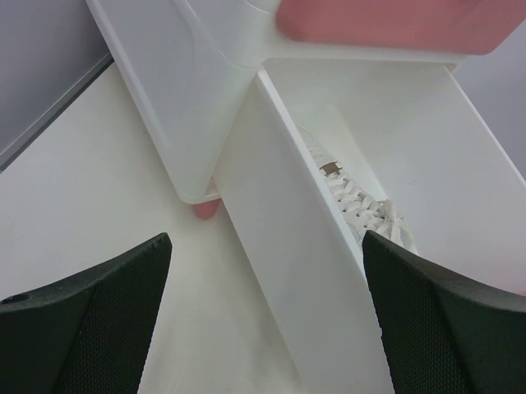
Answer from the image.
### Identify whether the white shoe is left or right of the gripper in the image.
right

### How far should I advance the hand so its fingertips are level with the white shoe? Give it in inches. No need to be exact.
4

